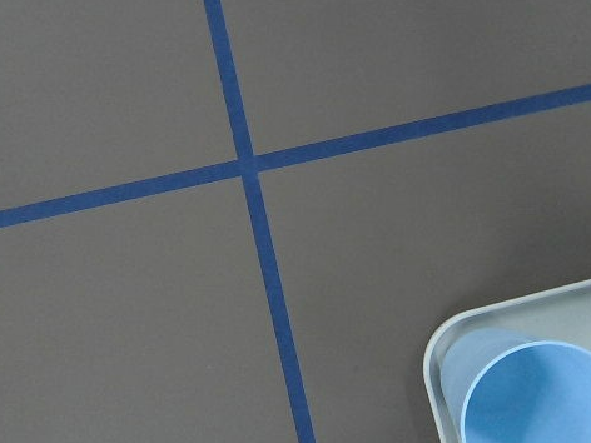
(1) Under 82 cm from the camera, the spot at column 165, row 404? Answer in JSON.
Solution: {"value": true}
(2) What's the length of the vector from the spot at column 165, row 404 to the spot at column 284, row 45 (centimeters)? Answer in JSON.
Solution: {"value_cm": 22.3}
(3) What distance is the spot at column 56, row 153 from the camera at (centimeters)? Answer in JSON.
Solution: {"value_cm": 34.1}
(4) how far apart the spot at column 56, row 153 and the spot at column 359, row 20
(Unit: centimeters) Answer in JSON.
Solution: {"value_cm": 19.4}
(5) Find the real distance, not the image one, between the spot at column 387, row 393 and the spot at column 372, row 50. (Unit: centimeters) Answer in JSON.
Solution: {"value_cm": 20.1}
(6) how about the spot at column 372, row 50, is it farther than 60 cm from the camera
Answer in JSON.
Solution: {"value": false}
